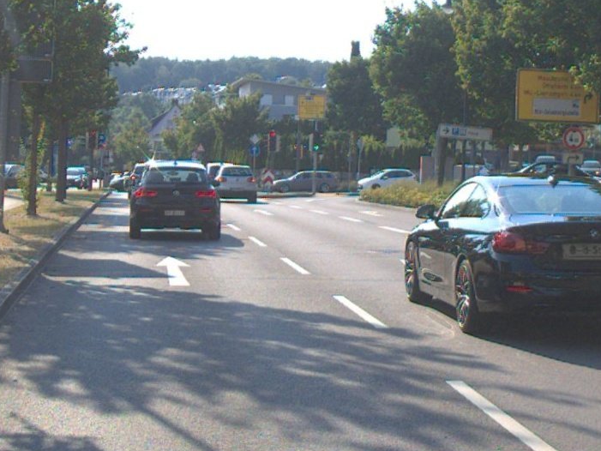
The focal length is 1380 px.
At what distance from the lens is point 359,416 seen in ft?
28.2

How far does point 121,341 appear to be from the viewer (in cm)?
1155

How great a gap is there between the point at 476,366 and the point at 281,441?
3281 mm

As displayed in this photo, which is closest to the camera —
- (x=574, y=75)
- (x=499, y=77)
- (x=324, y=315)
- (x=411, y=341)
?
(x=411, y=341)

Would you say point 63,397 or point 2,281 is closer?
point 63,397

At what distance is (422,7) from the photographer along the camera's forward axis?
172 feet

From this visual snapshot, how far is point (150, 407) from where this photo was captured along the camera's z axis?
8.57 metres

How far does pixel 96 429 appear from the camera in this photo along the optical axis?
787 centimetres

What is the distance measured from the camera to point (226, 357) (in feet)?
35.5

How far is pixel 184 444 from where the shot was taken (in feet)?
24.6

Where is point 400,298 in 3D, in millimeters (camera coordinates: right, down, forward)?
(1134, 790, 15843)

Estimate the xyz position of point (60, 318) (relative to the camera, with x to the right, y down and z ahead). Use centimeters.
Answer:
(-229, 85, 1318)

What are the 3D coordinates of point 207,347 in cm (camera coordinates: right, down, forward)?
(-77, 95, 1138)

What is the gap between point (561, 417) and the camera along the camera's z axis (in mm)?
8629

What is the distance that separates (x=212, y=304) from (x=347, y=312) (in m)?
1.51

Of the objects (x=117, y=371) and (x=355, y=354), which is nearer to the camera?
(x=117, y=371)

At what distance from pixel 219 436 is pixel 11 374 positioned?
257 centimetres

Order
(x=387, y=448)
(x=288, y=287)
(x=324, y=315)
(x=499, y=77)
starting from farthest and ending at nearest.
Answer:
(x=499, y=77) → (x=288, y=287) → (x=324, y=315) → (x=387, y=448)

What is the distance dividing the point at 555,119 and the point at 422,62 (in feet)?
41.7

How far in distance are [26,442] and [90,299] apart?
7.60 meters

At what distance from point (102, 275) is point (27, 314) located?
4.61 m

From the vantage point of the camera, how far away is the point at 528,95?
38.5 metres

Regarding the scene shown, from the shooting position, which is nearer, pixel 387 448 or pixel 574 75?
pixel 387 448
